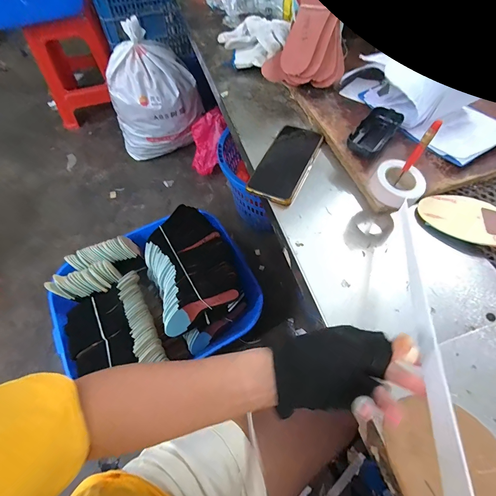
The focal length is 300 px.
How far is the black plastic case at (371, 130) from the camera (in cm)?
48.0
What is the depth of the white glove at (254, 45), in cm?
64.2
